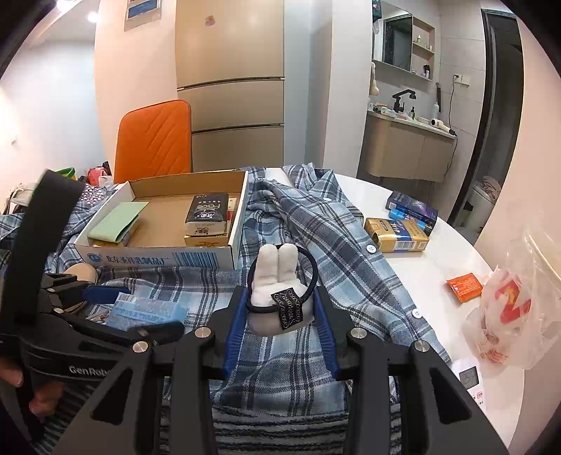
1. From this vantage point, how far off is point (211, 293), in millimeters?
Approximately 207mm.
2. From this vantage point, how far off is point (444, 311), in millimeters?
183mm from the camera.
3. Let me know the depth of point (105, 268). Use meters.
Maybe 0.217m.
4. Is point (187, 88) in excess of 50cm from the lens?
Yes.
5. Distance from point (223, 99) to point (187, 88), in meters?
They're about 0.197m apart.
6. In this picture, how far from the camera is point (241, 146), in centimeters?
101.8cm from the camera.
